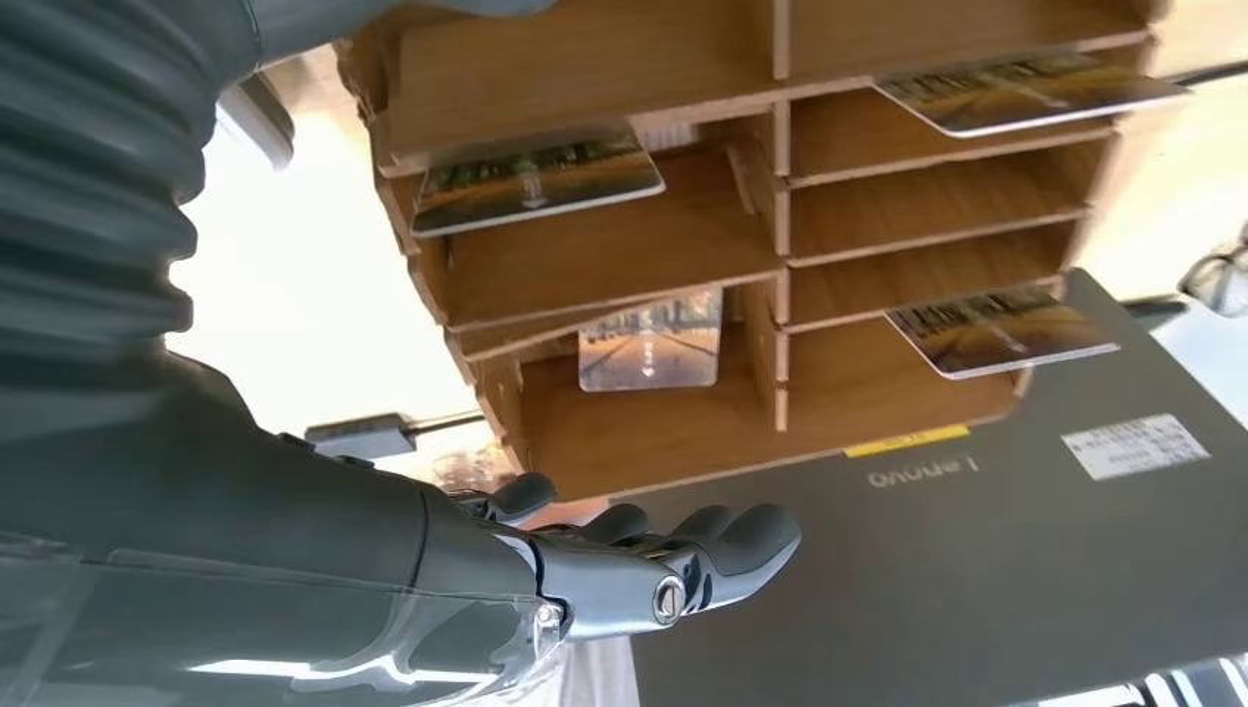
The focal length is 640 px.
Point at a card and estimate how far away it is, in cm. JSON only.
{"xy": [652, 346], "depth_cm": 25.4}
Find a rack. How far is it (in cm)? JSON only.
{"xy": [833, 212], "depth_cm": 20.7}
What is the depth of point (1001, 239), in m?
0.229
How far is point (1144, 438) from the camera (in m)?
0.365
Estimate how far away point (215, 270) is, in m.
0.312
